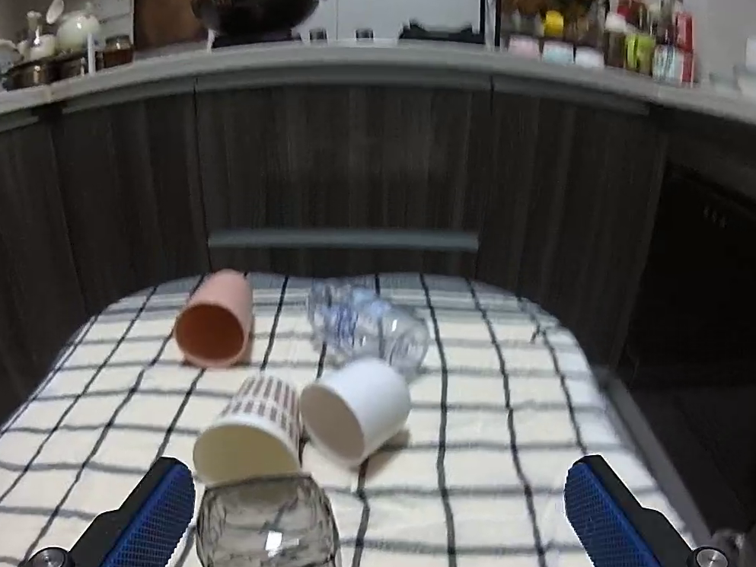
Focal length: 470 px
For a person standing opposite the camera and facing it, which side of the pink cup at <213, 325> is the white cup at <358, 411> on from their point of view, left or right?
left
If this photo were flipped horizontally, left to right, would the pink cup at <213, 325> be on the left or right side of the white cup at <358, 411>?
right
